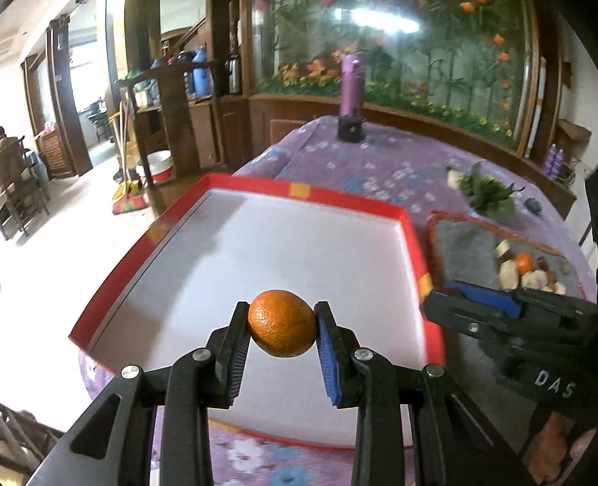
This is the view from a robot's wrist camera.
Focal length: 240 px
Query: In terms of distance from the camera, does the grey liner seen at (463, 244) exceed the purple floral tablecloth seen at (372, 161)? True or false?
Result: False.
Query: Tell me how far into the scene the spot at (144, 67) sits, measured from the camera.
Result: 51 inches.
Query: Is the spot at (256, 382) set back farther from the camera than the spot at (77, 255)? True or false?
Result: False.
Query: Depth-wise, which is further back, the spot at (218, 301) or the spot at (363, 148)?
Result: The spot at (363, 148).
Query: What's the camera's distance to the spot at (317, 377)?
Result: 6 inches.
